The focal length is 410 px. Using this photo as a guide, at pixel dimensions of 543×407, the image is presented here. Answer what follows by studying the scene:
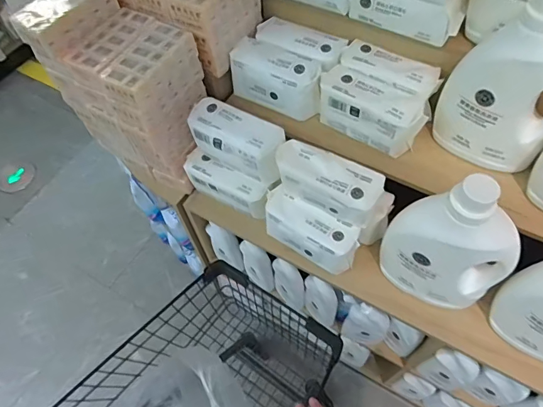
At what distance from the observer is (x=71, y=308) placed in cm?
155.7

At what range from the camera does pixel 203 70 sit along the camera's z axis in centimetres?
82.7

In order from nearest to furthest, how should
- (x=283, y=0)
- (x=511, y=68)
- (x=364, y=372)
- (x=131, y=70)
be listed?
1. (x=511, y=68)
2. (x=131, y=70)
3. (x=283, y=0)
4. (x=364, y=372)

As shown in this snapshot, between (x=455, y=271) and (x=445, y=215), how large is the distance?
0.127 metres

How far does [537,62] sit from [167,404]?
1005 mm

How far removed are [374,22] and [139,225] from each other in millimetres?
1216

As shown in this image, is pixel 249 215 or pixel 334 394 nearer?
pixel 249 215

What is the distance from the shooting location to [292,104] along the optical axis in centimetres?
82.3

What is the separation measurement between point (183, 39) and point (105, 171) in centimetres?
127.5

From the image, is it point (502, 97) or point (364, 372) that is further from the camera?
point (364, 372)

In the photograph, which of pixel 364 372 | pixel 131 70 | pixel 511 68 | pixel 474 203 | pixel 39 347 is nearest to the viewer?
pixel 474 203

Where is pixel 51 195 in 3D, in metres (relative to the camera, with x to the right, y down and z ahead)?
(-1.030, -0.037, 1.897)

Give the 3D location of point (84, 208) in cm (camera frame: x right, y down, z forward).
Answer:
(-81.9, 2.1, 177.7)

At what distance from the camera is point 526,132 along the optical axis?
2.179 ft

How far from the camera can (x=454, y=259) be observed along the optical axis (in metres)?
0.623

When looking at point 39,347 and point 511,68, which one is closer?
point 511,68

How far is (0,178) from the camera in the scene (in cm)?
197.2

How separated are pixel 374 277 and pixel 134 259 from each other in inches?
42.67

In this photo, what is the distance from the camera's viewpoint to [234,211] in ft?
2.899

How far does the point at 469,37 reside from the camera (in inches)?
28.50

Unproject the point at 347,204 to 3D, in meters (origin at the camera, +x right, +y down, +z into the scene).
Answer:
(0.126, 0.002, 0.677)

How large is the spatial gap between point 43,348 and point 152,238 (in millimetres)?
553

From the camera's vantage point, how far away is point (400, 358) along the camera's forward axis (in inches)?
38.81
